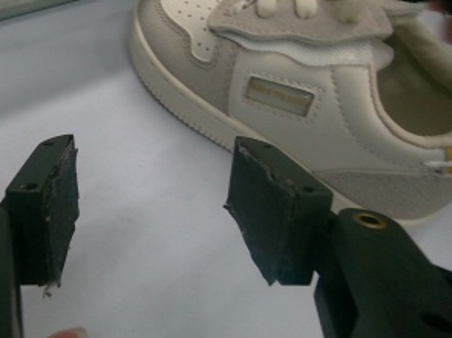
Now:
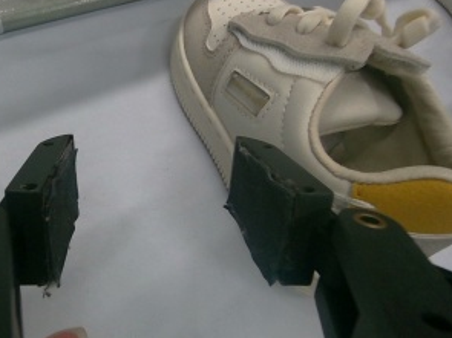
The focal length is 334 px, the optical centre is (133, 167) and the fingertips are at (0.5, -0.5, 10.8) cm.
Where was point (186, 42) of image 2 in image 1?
[153, 45]
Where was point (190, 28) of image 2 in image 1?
[155, 33]
